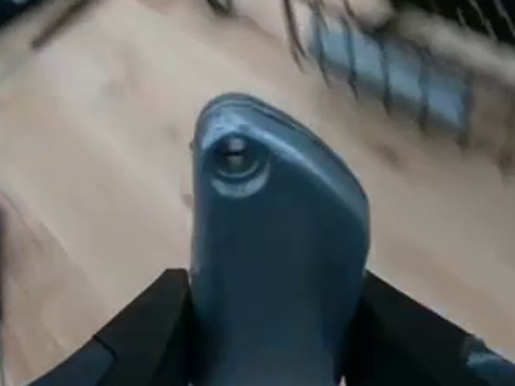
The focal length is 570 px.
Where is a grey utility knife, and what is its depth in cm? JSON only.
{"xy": [271, 238], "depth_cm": 7.9}
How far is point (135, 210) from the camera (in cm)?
44.0
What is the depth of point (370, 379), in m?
0.081
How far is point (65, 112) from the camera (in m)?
0.522
